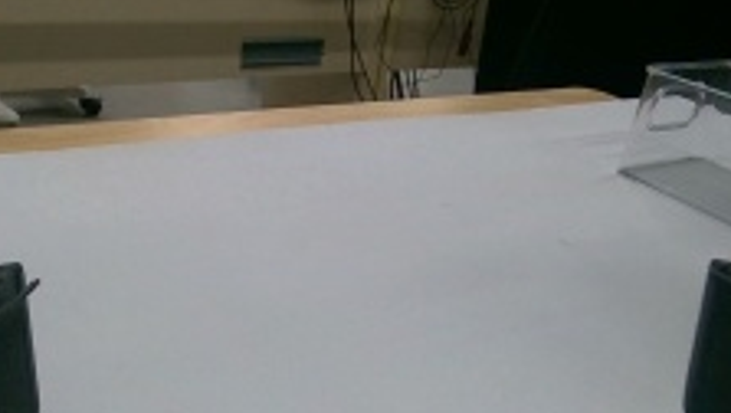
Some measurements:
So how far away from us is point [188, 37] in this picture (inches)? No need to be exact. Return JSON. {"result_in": 60}
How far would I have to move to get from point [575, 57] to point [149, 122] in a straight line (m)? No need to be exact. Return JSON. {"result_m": 1.19}
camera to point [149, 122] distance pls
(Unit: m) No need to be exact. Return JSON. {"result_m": 0.53}
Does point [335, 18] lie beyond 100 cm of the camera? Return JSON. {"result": true}
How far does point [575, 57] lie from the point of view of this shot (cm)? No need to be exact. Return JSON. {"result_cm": 154}
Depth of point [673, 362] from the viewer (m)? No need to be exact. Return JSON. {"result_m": 0.31}
